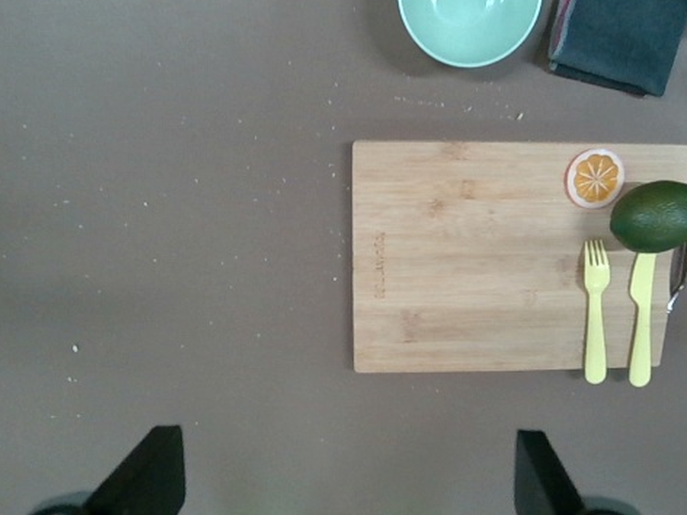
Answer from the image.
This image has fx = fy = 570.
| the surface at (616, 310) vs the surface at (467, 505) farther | the surface at (467, 505) |
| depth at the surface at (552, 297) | 55.7 cm |
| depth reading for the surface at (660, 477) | 63.6 cm |
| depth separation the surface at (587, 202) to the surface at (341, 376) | 8.3 cm |
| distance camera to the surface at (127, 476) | 12.8 cm |
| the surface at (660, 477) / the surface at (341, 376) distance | 39.7 cm |
